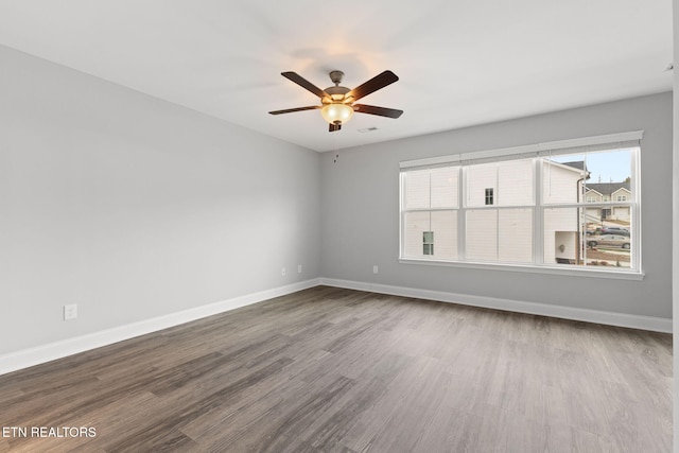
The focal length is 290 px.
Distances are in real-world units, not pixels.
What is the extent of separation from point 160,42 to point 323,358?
3112 mm

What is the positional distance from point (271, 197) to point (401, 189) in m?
2.31

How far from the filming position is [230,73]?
116 inches

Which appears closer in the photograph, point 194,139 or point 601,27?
point 601,27

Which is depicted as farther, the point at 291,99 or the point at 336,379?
the point at 291,99

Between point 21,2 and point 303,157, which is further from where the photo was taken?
point 303,157

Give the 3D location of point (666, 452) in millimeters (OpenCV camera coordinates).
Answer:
(1763, 1217, 1560)

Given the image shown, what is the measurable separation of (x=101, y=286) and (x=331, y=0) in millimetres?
3428

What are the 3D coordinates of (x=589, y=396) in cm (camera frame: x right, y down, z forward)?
(182, 124, 211)

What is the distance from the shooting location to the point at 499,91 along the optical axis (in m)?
3.35

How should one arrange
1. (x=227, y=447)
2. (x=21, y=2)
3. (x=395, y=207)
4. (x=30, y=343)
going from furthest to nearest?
(x=395, y=207) → (x=30, y=343) → (x=21, y=2) → (x=227, y=447)

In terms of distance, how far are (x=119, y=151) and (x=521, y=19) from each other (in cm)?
398

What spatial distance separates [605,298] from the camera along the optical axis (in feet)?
11.9

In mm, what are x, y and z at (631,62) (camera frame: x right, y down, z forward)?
(2768, -1557, 2742)

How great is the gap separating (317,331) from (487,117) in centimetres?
373

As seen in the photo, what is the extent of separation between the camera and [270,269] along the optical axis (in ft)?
16.3

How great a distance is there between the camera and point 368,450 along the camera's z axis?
5.23 feet

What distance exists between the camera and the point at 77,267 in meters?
2.86

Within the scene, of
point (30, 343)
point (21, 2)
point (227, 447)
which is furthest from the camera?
point (30, 343)

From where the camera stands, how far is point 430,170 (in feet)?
16.2

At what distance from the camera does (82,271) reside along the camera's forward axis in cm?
289

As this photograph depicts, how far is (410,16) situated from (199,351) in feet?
11.4

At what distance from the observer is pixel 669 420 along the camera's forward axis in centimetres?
181
